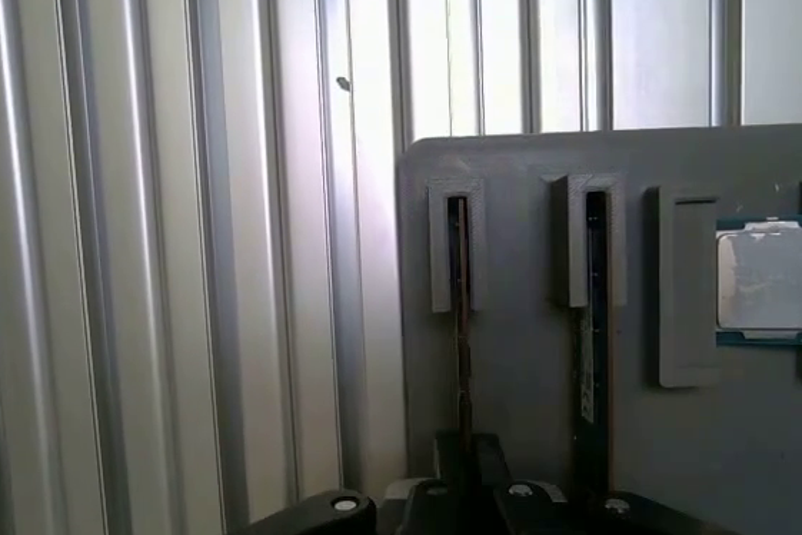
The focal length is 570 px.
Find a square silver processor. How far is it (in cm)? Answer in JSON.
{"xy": [775, 265], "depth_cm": 15.9}
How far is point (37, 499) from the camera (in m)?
0.18
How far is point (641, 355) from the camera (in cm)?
16.9
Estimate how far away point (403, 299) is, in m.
0.17
